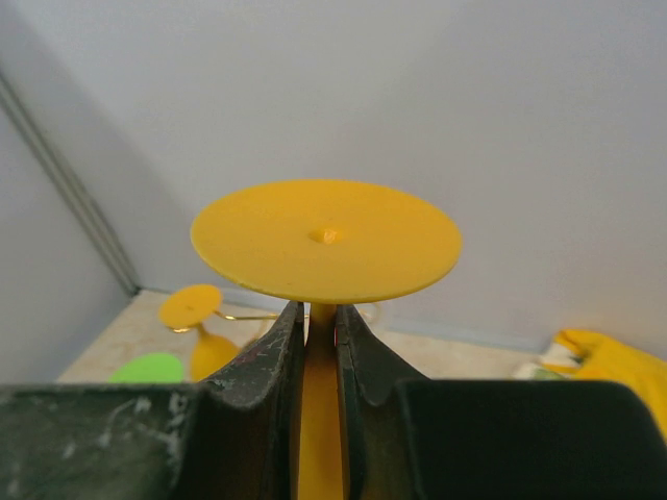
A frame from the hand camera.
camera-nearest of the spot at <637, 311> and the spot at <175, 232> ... the spot at <637, 311>
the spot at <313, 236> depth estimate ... 11.3 centimetres
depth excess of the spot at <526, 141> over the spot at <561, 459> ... 44.8 centimetres
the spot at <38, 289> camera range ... 79.0 centimetres
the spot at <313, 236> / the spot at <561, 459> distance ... 8.8 centimetres
